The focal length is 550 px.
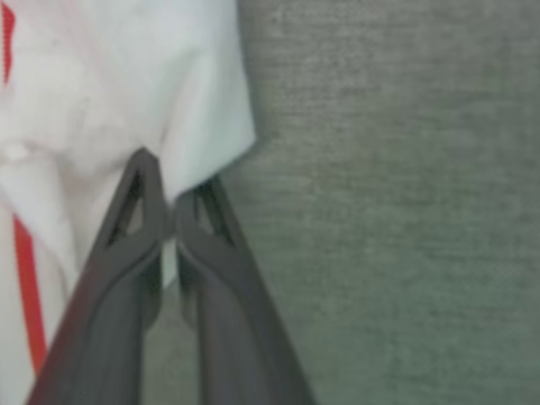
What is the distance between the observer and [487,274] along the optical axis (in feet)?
0.387

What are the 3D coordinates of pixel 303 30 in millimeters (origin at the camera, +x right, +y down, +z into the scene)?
(7, -35, 110)

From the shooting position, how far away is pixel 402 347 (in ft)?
0.399

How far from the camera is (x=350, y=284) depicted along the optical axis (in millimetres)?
120

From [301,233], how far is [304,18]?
4.4 cm

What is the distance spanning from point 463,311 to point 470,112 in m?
0.039

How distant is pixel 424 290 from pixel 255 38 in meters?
0.061

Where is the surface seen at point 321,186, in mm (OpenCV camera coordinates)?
(10, -3, 116)

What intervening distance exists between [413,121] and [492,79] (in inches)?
0.63

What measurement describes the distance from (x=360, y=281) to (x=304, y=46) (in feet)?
0.161

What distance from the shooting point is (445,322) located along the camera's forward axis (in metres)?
0.120

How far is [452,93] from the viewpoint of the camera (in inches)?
4.39

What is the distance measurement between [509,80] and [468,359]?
0.181 ft

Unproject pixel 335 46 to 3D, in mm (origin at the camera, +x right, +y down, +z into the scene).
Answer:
(13, -31, 110)

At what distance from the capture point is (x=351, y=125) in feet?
0.373

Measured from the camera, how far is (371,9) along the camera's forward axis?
4.28 inches

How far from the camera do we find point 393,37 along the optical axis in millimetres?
110

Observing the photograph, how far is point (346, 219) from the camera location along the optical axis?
11.7 centimetres
